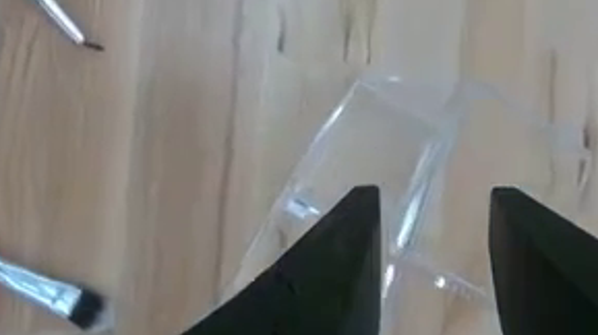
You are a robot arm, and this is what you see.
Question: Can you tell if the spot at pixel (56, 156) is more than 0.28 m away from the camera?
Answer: no

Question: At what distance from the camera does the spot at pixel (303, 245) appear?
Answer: 0.084 m

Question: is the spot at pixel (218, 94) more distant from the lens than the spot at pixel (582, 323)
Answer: yes

